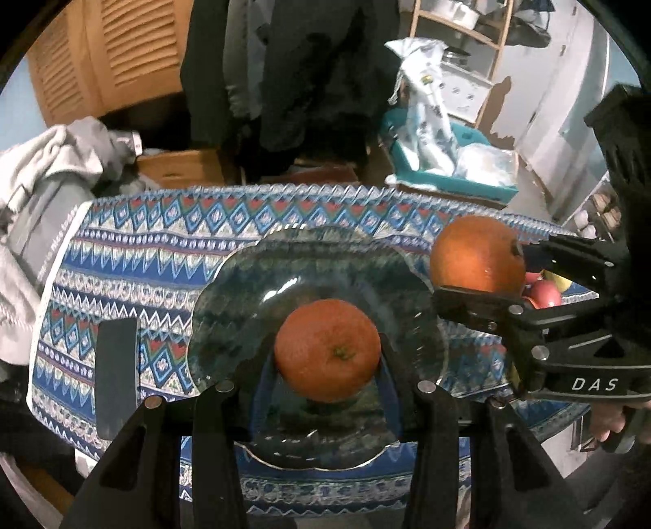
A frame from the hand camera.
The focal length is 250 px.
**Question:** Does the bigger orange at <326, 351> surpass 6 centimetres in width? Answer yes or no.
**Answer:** no

